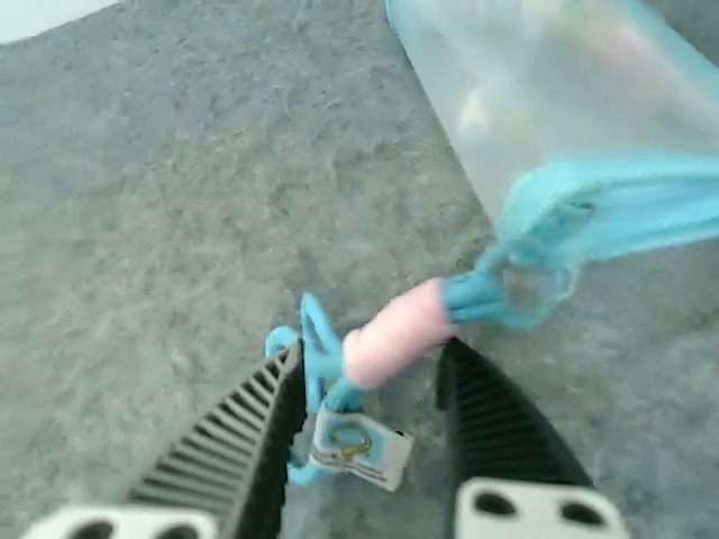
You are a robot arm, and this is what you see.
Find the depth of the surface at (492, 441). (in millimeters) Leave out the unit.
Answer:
91
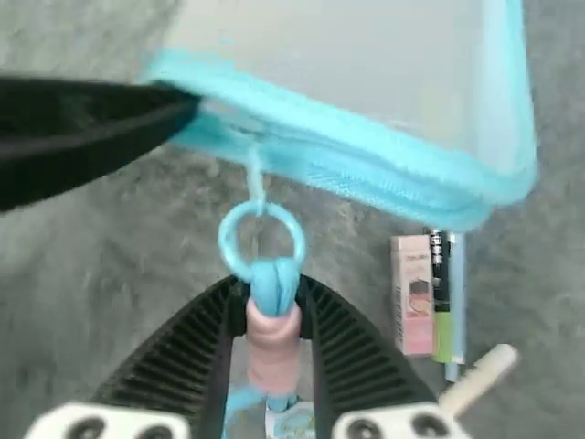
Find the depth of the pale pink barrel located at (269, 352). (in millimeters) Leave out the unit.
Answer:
125
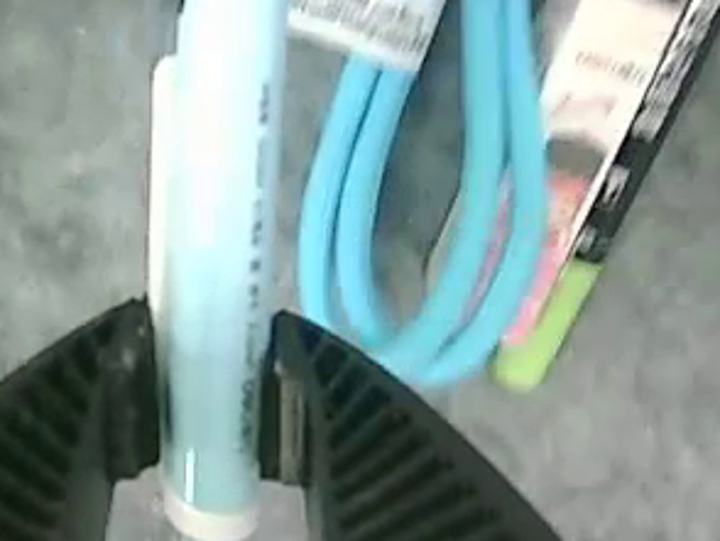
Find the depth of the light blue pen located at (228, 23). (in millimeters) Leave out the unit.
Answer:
106
